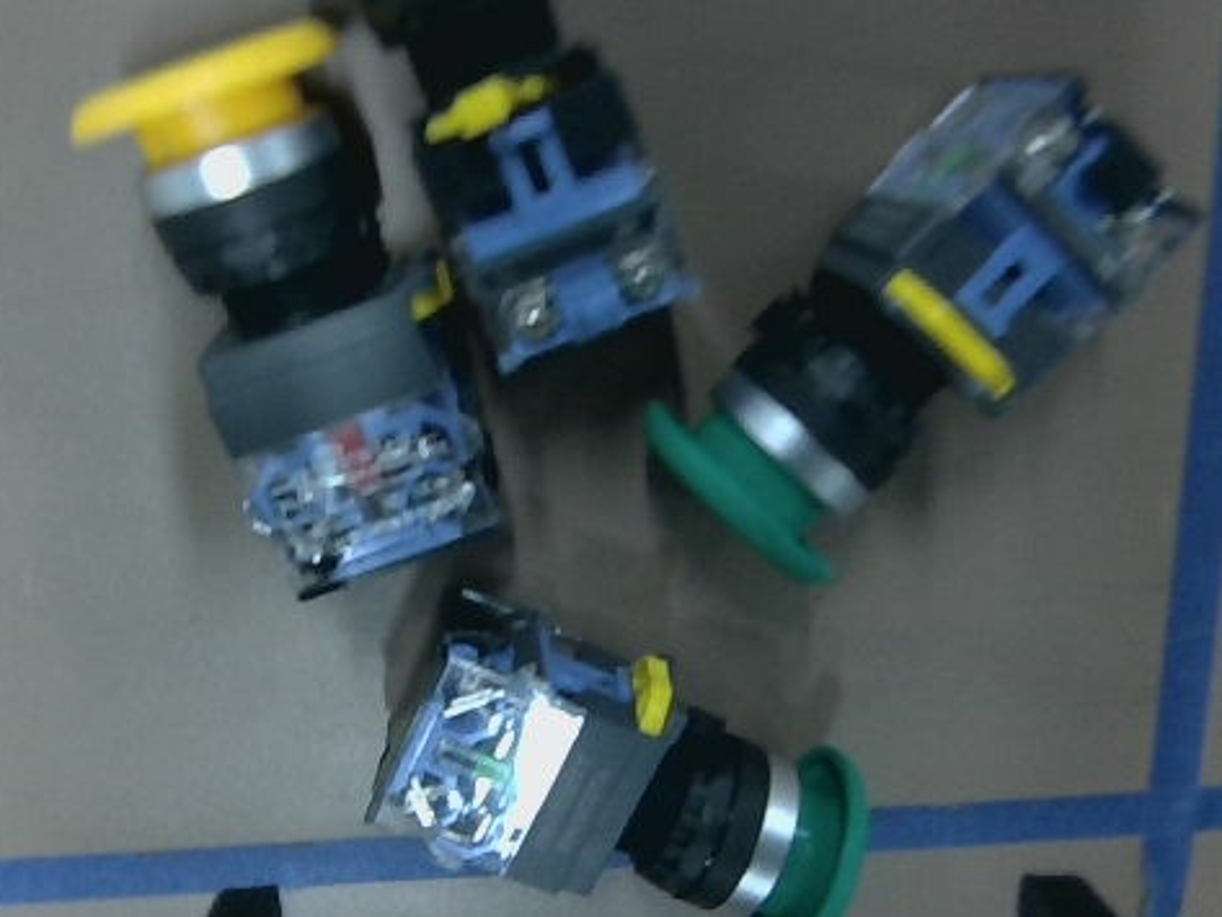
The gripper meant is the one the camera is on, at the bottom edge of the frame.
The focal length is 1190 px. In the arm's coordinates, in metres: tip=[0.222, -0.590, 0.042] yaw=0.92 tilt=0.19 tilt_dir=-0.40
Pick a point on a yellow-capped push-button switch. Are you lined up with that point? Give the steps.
Yellow-capped push-button switch: at (226, 94)
Spot straight below the gripper: (610, 759)
Error right in the picture ≈ -0.054 m
Error up in the picture ≈ 0.104 m
Picture right, in the arm's axes = (cos(yaw), sin(yaw)) = (cos(0.92), sin(0.92)) = (0.606, 0.796)
Picture up, in the arm's axes = (-sin(yaw), cos(yaw)) = (-0.796, 0.606)
Move = error right × picture right + error up × picture up = -0.054 × (0.606, 0.796) + 0.104 × (-0.796, 0.606) = (-0.116, 0.020) m
Goal = tip + move = (0.222, -0.590) + (-0.116, 0.020) = (0.106, -0.570) m
Length of the move = √((-0.116)² + 0.020²) = 0.118 m
Lined up (within 0.02 m)? 0.118 ≥ 0.02, so no
